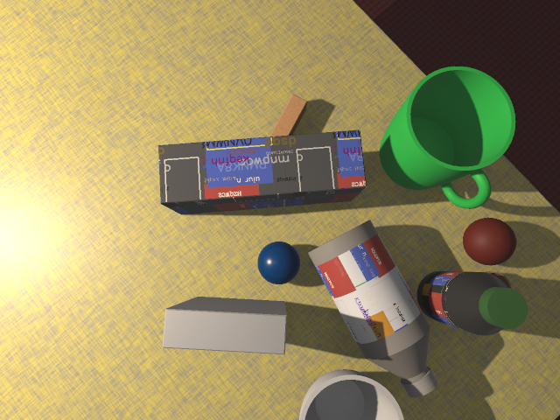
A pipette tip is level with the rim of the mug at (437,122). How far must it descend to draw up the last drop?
4 inches.
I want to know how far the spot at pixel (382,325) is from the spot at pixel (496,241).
5 inches.
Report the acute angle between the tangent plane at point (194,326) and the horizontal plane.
0 degrees.
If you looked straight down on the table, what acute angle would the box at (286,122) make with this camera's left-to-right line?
62 degrees.
